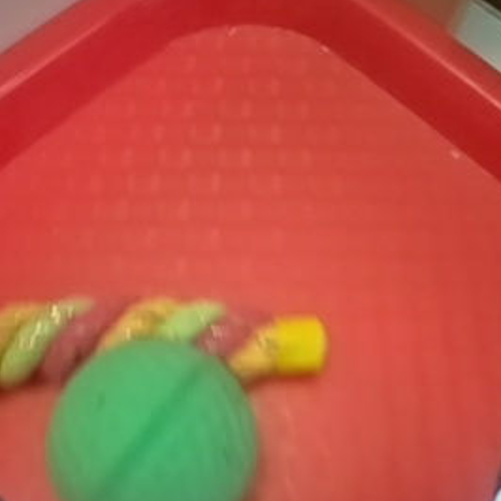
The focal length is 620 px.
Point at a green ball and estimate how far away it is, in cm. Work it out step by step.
Location: (153, 451)
Edge pixels: (60, 399), (245, 492)
Apparent size = √((245 − 60)² + (492 − 399)²) = 207 px
Actual size ≈ 3.9 cm
Depth = focal length × actual size / apparent size = 620 × 3.9 / 207 = 11.7 cm
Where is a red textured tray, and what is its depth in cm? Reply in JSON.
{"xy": [236, 127], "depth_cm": 17.3}
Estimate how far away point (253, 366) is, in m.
0.14
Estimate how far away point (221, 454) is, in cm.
11.4
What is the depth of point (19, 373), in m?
0.14
